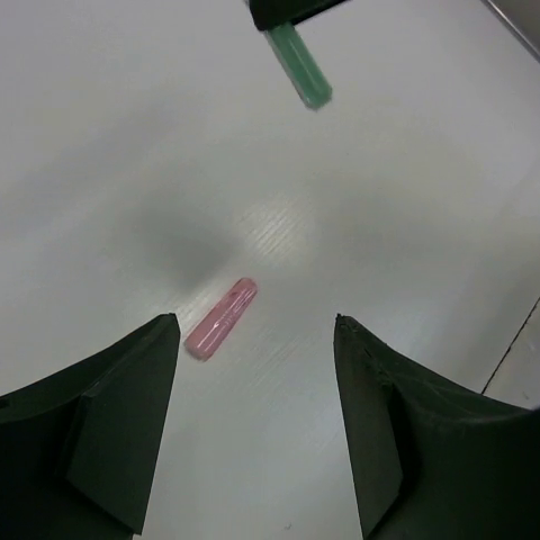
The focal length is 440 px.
<question>Picture-wise, is the pink stub at column 214, row 329 up or down from the green stub at column 291, row 51?</question>
<answer>down</answer>
<question>How does the green stub at column 291, row 51 compare with the pink stub at column 214, row 329 in distance from the camera? Answer farther or closer.</question>
<answer>closer</answer>
